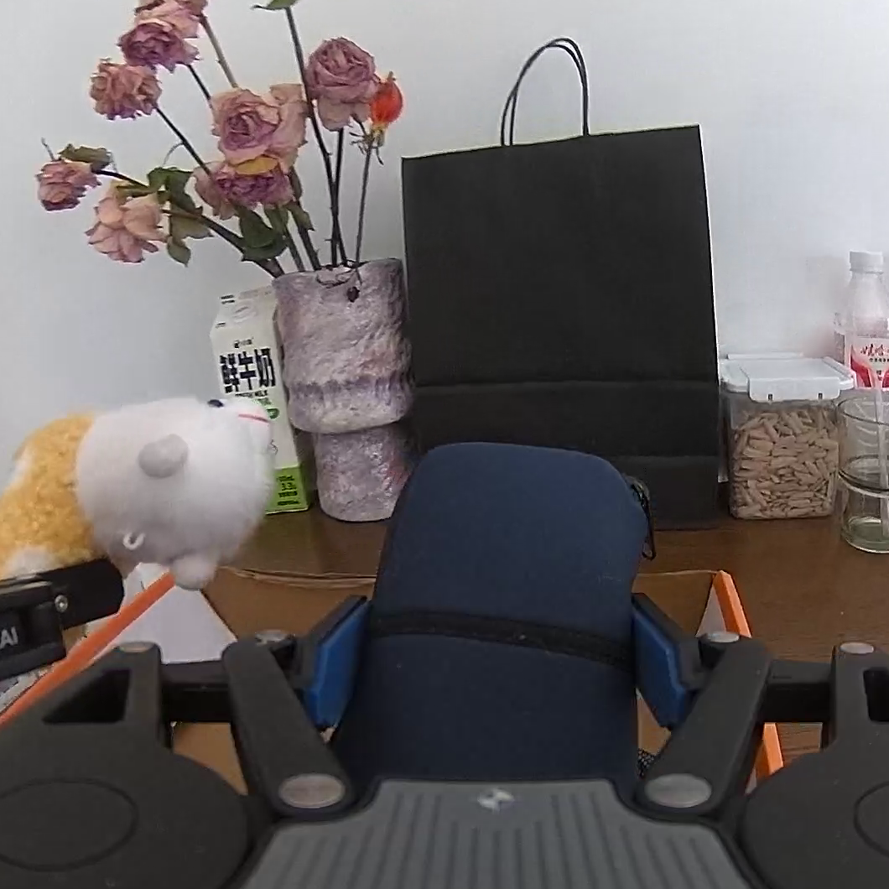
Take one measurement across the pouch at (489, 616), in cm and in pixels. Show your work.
Actual span: about 5.1 cm
Opposite edges: (368, 611), (632, 624)
Span in the image = sqrt((632 - 368)^2 + (624 - 611)^2) = 264 px
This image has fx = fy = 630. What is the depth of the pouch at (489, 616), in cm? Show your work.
Depth = focal length * actual span / span in the image = 630 * 5.1 / 264 = 12.2 cm
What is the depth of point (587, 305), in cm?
48.5
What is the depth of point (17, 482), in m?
0.167
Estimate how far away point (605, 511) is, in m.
0.127
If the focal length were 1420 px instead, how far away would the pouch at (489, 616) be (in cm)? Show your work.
Depth = focal length * actual span / span in the image = 1420 * 5.1 / 264 = 27.4 cm
